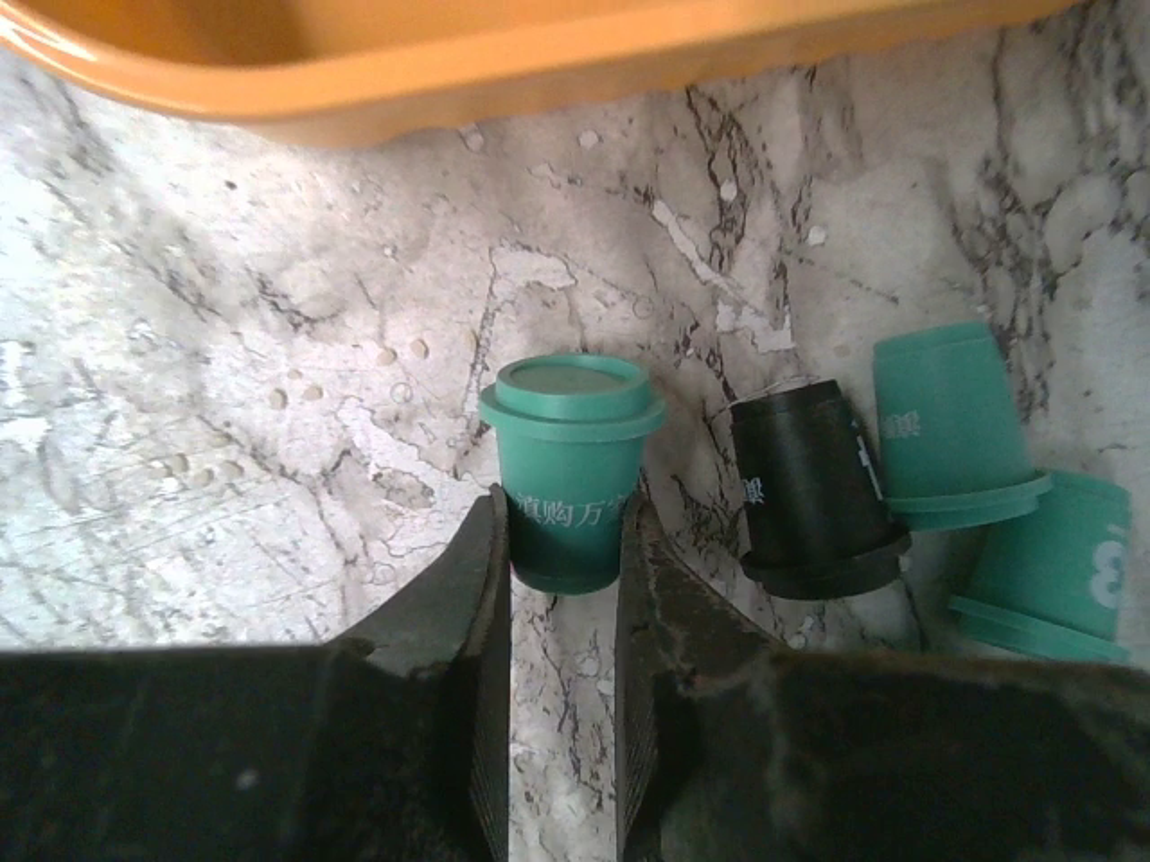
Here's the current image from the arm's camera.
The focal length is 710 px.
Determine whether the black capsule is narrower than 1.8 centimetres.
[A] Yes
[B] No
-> B
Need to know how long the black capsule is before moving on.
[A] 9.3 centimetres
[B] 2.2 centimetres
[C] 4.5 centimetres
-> C
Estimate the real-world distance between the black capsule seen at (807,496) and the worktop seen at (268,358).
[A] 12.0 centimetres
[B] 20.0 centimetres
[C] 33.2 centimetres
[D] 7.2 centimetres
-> A
